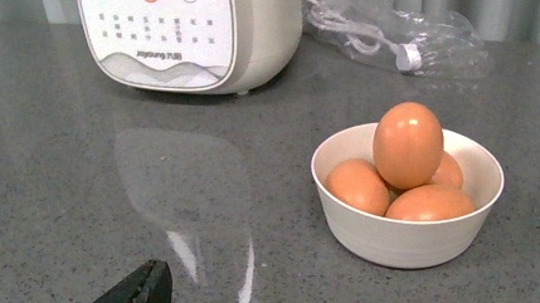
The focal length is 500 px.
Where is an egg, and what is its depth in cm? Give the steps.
Location: (408, 136)
Edges: (407, 102), (407, 189)
Span in the image = 189 - 102 = 87 px
Actual span ≈ 5.2 cm
Distance = focal length * actual span / span in the image = 500 * 5.2 / 87 = 29.9 cm
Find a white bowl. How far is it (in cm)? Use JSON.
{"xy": [405, 244], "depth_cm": 28.1}
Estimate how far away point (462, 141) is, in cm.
34.7
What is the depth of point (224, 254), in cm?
31.2
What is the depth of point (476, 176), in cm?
33.1
